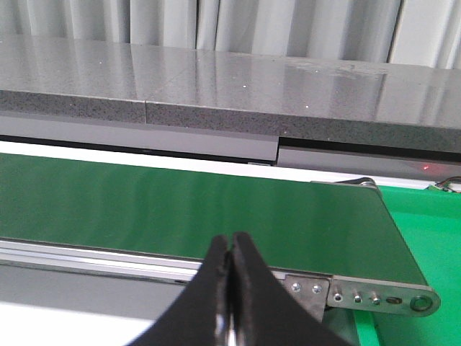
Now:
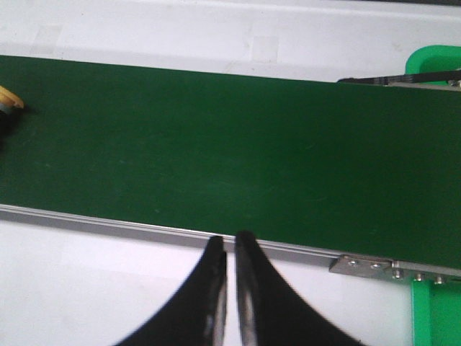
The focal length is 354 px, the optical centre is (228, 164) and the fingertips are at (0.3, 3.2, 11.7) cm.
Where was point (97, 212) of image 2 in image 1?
[47, 239]
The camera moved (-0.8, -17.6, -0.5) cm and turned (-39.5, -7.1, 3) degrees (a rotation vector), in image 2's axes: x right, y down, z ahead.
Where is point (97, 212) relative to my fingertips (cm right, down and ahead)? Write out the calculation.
Match in image 1: (47, 239)
Lens distortion: small
Without the rotation = (47, 239) rotated by (39.5, 7.1, -3) degrees = (85, -8)
Parallax in y = -8 − 212 = -220 px
Pixels from centre = -8 − 164 = -172 px
Depth = (focal length × move down − pixels from centre × move ahead) / parallax = (354 × (-17.6) − (-172) × (-0.5)) / (-220) = (-6230.4 − 86) / (-220) = -6316.4 / (-220) = 28.7 cm
Right of the camera ≈ -10.5 cm
Down from the camera ≈ 3.8 cm
From the fingertips = (right, down, depth) − fingertips = (-10.5, 3.8, 28.7) − (0.3, 3.2, 11.7) = (-10.8, 0.6, 17.0) cm
Is that point where the fingertips would close? no
